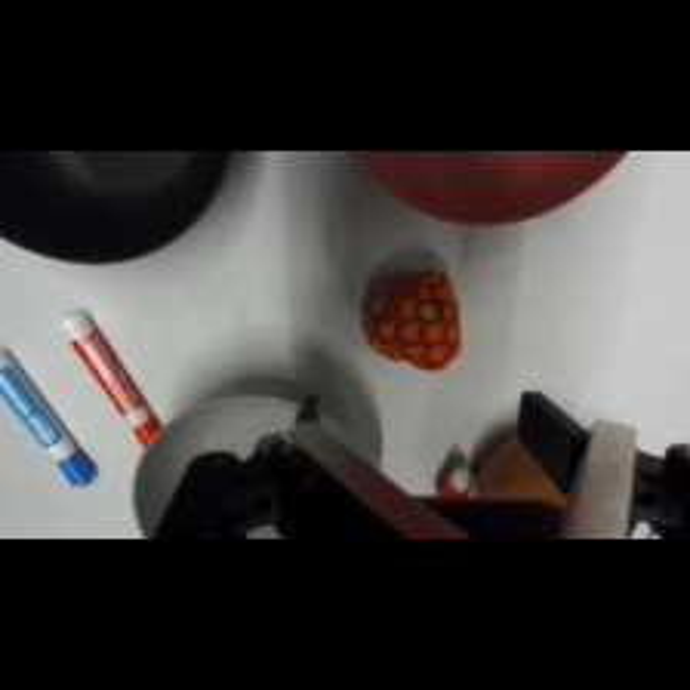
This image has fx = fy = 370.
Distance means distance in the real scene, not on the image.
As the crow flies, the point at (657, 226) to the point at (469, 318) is 14.0 cm.
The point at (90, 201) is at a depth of 24.3 cm.
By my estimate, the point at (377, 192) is 25.0 cm from the camera.
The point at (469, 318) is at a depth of 27.7 cm.
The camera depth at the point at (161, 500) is 27.0 cm.
